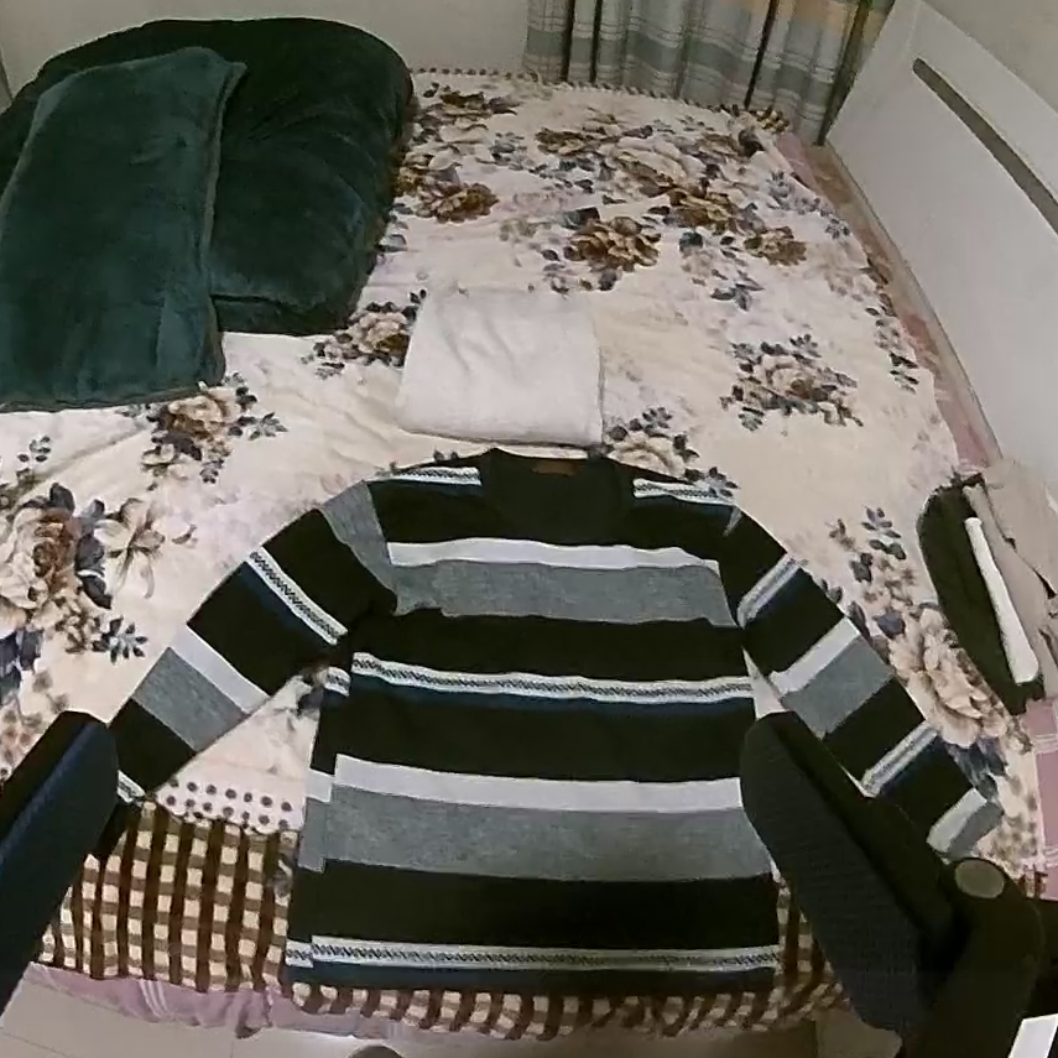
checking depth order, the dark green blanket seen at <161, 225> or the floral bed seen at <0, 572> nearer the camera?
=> the floral bed
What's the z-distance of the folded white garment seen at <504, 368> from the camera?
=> 92.7 centimeters
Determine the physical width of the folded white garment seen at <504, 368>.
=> 24.7 centimeters
